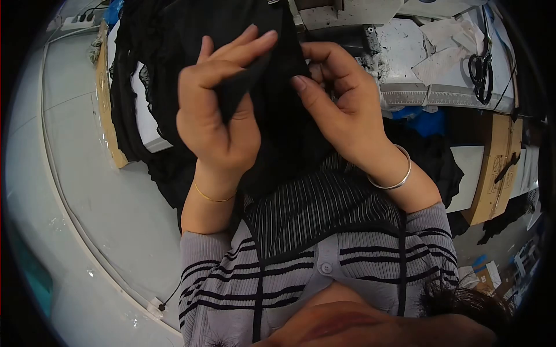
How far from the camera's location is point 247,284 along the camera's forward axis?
0.562ft

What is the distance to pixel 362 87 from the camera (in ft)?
0.40

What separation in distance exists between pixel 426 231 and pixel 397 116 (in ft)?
2.37

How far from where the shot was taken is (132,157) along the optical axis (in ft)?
1.39

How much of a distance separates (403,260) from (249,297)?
0.577 ft

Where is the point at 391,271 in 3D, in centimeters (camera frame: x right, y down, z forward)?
(12.1, 10.7, 14.2)

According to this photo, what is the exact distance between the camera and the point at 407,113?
67.2 centimetres

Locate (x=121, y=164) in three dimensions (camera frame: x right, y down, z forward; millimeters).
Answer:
(-579, -29, 459)

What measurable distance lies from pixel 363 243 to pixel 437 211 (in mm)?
152

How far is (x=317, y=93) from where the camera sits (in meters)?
0.14

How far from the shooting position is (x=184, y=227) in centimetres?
27.3

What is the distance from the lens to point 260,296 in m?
0.15

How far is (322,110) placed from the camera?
0.15 metres

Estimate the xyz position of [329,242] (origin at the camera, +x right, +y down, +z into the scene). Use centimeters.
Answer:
(5.6, 7.9, 18.4)

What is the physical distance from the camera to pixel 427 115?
0.64 m
